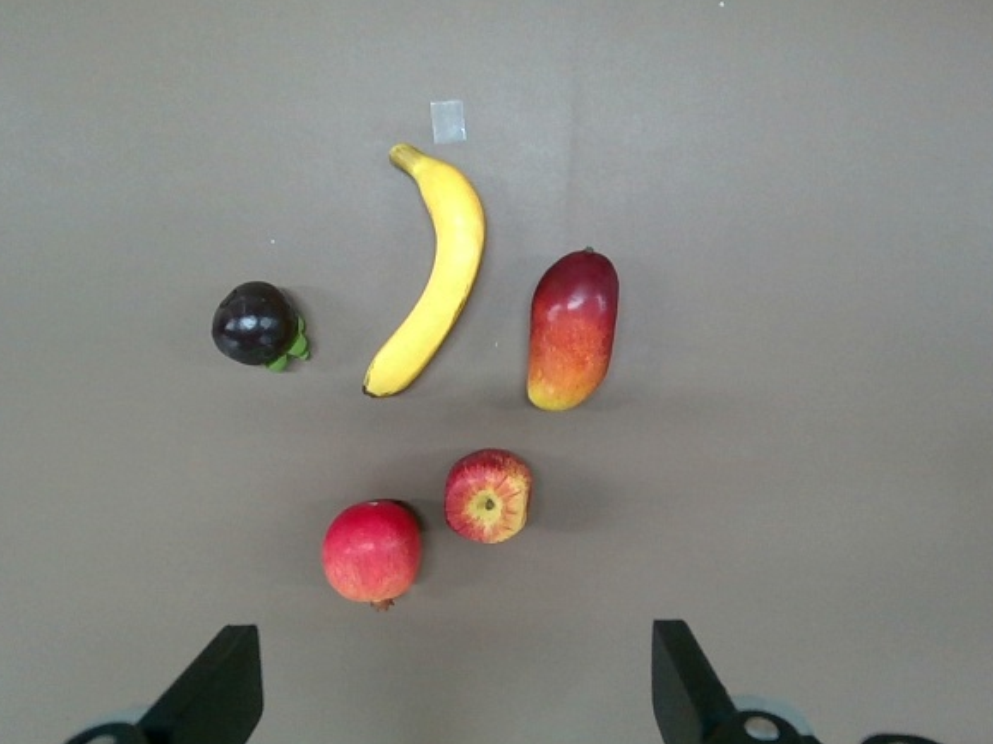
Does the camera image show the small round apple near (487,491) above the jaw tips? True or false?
True.

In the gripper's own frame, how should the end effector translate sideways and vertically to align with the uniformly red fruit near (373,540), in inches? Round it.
The sideways and vertical offset from the gripper's axis to the uniformly red fruit near (373,540) is 3 inches left and 3 inches down.

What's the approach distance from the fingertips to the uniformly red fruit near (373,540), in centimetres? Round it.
33 centimetres.

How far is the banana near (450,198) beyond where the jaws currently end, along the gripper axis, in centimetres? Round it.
33 centimetres.

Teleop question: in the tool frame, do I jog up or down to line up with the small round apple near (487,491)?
In the gripper frame, pointing straight at the small round apple near (487,491) requires the gripper to move down.

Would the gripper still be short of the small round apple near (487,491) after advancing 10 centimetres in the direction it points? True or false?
True

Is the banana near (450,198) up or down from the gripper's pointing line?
For pointing at the banana near (450,198), the required vertical shift in gripper coordinates is up.

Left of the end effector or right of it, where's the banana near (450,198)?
Confirmed: left.

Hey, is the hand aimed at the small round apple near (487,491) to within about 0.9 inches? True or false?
False

